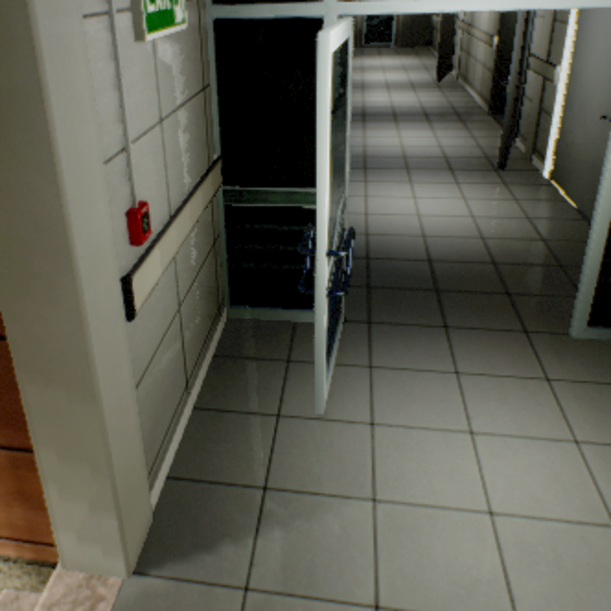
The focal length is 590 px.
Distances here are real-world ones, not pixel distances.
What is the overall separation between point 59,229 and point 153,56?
1.08m

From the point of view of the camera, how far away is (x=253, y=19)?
3160mm

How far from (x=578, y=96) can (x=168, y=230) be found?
4887mm

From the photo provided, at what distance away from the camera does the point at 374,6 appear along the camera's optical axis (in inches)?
121

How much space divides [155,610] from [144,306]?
1160 mm

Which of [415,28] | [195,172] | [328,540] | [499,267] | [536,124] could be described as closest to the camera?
[328,540]

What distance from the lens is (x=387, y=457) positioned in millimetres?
3084

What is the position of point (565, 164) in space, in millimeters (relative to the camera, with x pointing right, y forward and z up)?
(2623, 6163, 1470)

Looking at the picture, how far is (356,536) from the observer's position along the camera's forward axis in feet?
8.83

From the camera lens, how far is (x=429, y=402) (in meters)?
3.45

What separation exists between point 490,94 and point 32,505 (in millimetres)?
9097

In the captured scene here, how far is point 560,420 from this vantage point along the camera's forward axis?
11.0ft

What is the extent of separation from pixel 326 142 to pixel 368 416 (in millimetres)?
1541

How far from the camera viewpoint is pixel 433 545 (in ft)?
8.76

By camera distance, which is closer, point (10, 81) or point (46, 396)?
point (10, 81)

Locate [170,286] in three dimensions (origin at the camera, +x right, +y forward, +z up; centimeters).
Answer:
(-67, 284, 10)

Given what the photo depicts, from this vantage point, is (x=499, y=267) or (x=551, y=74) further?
(x=551, y=74)

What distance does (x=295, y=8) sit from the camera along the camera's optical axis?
309 centimetres

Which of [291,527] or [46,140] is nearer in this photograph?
[46,140]

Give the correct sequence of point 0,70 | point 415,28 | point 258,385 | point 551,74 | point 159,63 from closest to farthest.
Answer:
point 0,70 < point 159,63 < point 258,385 < point 551,74 < point 415,28

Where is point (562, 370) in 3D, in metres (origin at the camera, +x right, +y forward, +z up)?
(1.49, 3.72, -0.35)

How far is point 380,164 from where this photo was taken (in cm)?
725

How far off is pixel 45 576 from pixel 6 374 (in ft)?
3.31
